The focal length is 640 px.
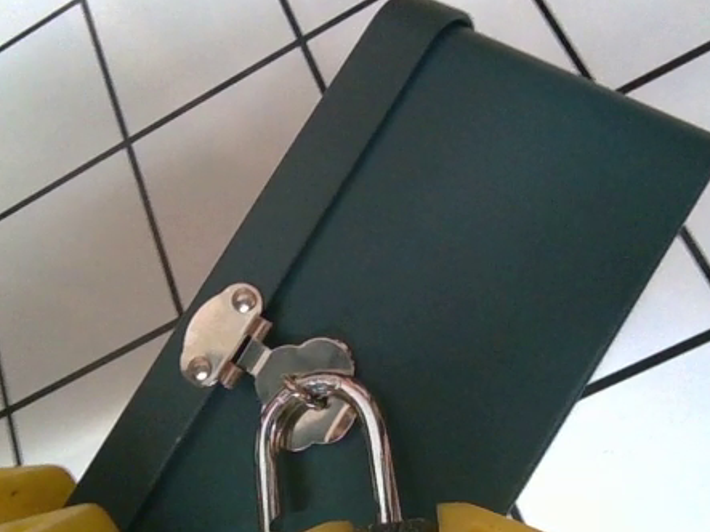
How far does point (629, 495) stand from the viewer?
208 millimetres

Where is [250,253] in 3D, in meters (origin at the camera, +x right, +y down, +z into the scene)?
(-0.021, -0.002, 0.130)

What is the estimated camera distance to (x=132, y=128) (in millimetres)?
326

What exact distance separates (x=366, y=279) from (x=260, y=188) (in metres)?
0.179

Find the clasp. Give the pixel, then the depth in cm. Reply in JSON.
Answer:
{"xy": [223, 334], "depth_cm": 12.6}

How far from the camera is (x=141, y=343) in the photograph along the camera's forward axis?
28.9 centimetres

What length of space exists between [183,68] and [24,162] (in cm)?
9.9

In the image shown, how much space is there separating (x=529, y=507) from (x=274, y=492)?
137 millimetres

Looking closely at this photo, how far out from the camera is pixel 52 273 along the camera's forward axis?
1.040 feet

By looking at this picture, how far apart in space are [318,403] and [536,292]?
0.045m

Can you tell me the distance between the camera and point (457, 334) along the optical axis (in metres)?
0.115

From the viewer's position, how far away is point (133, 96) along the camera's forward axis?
332mm

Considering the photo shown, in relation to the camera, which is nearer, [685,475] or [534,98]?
[534,98]

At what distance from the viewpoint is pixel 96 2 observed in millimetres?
359

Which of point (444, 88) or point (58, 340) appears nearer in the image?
point (444, 88)

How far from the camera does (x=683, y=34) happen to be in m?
0.249

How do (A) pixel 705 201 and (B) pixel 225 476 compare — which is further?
(A) pixel 705 201

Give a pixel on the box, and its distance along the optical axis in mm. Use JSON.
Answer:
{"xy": [520, 244], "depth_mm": 115}

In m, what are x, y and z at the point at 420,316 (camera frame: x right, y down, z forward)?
(0.012, 0.010, 0.117)
